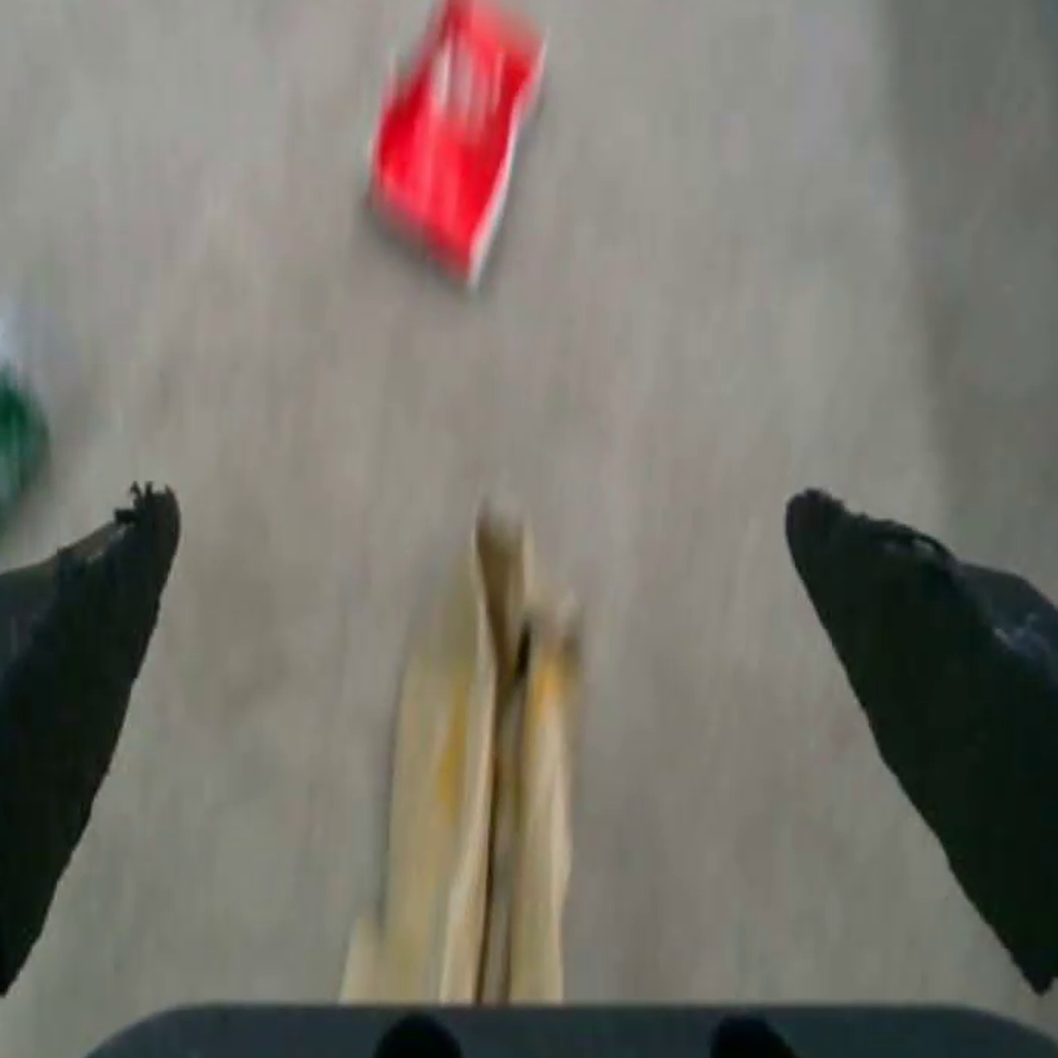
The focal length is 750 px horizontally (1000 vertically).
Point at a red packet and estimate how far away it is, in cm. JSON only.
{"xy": [459, 100], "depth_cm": 43.1}
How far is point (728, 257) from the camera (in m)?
0.40
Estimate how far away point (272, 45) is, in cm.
47.5
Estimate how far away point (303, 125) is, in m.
0.44
